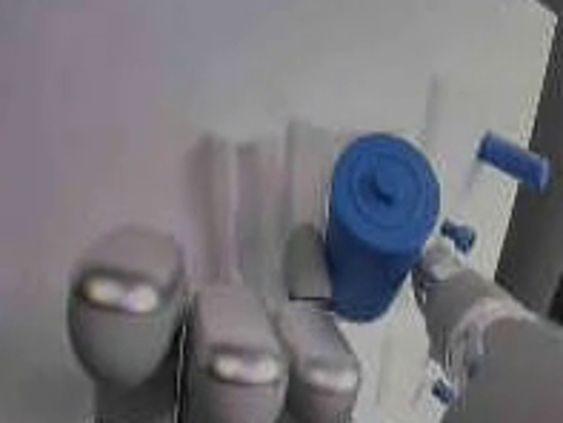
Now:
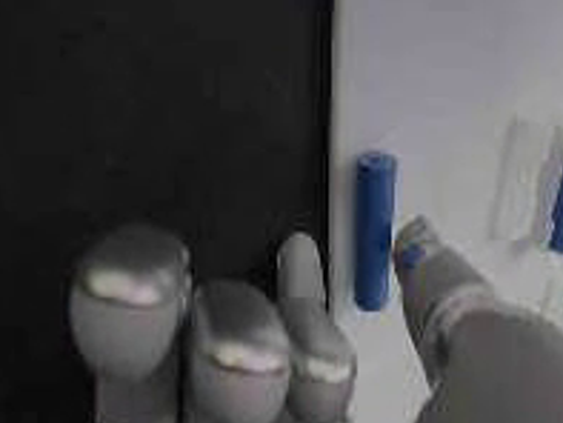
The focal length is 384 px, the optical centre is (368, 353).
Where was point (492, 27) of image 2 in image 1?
[93, 15]
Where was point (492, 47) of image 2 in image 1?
[103, 50]
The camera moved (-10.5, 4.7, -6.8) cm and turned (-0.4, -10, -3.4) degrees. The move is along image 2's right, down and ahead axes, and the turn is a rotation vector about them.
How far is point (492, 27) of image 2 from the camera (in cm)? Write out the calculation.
Same point in image 1: (93, 15)
Lens distortion: too large to triangulate
Depth by eye ~ 14.2 cm
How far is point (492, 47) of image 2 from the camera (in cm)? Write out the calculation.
Same point in image 1: (103, 50)
Lens distortion: too large to triangulate
Depth by eye ~ 14.8 cm
